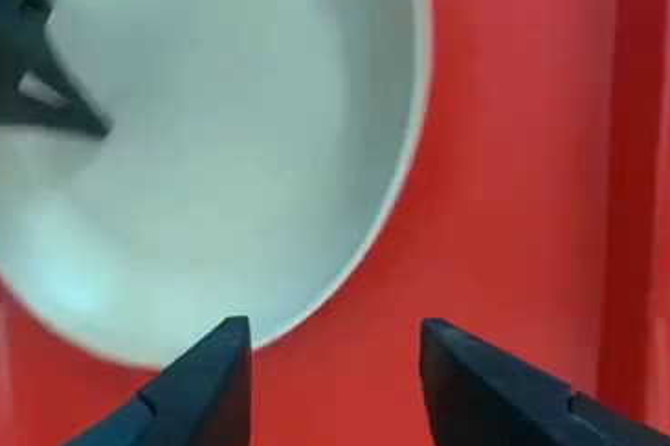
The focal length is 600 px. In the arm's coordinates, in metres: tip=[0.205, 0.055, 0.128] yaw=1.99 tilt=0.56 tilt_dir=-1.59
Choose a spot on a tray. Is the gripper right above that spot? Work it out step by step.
Tray: at (527, 252)
Where the gripper would land: (495, 246)
Error right in the image ≈ 0.013 m
Error up in the image ≈ -0.001 m
Image right, in the arm's axes = (cos(yaw), sin(yaw)) = (cos(1.99), sin(1.99)) = (-0.407, 0.913)
Image up, in the arm's axes = (-sin(yaw), cos(yaw)) = (-0.913, -0.407)
Move = error right · image right + error up · image up = 0.013 · (-0.407, 0.913) + (-0.001) · (-0.913, -0.407) = (-0.004, 0.012) m
New position = tip + move = (0.205, 0.055) + (-0.004, 0.012) = (0.201, 0.067) m
Distance to move = √((-0.004)² + 0.012²) = 0.013 m
Lined up (within 0.02 m)? 0.013 < 0.02, so yes
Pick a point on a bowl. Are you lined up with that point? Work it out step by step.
Bowl: at (243, 19)
Where the gripper would land: (495, 246)
Error right in the image ≈ -0.107 m
Error up in the image ≈ 0.092 m
Image right, in the arm's axes = (cos(yaw), sin(yaw)) = (cos(1.99), sin(1.99)) = (-0.407, 0.913)
Image up, in the arm's axes = (-sin(yaw), cos(yaw)) = (-0.913, -0.407)
Move = error right · image right + error up · image up = -0.107 · (-0.407, 0.913) + 0.092 · (-0.913, -0.407) = (-0.040, -0.135) m
New position = tip + move = (0.205, 0.055) + (-0.040, -0.135) = (0.165, -0.080) m
Distance to move = √((-0.040)² + (-0.135)²) = 0.141 m
Lined up (within 0.02 m)? 0.141 ≥ 0.02, so no
